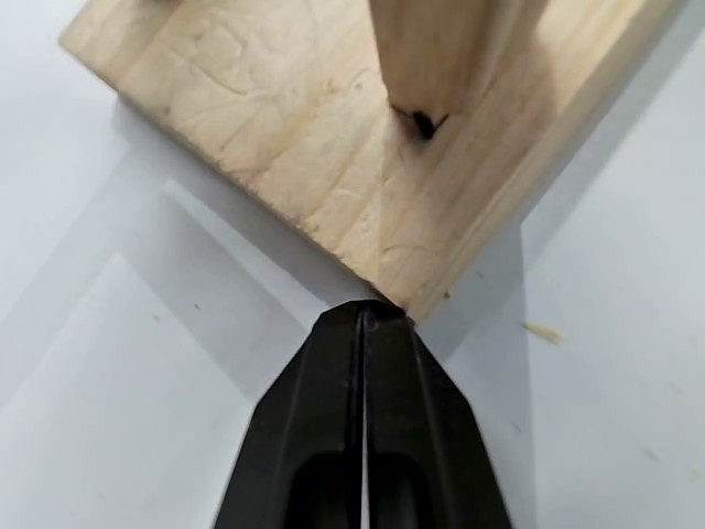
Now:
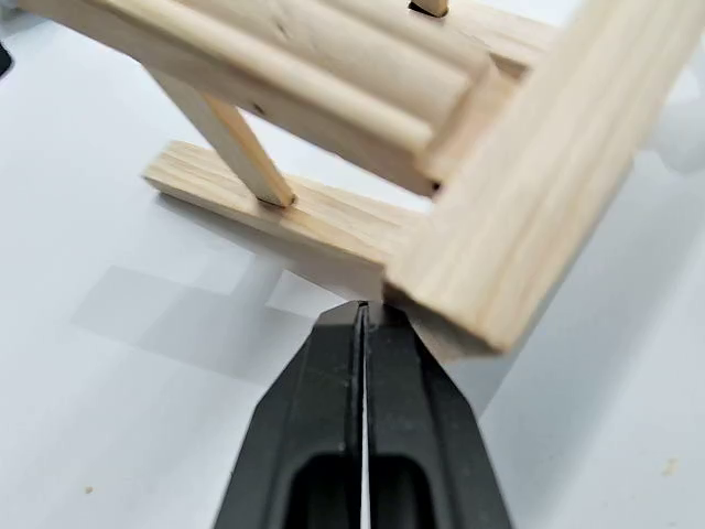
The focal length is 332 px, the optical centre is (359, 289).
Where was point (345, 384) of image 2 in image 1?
on the gripper
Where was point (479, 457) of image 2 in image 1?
on the gripper
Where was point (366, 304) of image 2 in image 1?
on the gripper
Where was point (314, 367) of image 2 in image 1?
on the gripper
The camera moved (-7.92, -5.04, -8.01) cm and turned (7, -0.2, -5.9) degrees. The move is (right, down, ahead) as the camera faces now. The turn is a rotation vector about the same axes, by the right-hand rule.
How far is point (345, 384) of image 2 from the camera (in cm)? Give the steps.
Same point in image 1: it moves with the camera, so can't triangulate
Depth ≈ 6.2 cm
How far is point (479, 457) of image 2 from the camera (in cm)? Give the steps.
Same point in image 1: it moves with the camera, so can't triangulate
Depth ≈ 5.5 cm
